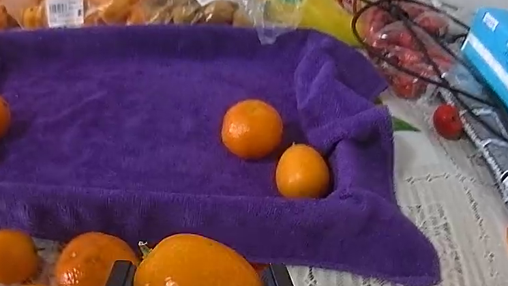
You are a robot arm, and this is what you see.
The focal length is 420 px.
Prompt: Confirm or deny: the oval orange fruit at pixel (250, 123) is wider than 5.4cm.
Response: No

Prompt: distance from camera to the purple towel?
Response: About 29.8cm

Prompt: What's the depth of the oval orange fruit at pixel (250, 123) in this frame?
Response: About 26.8cm

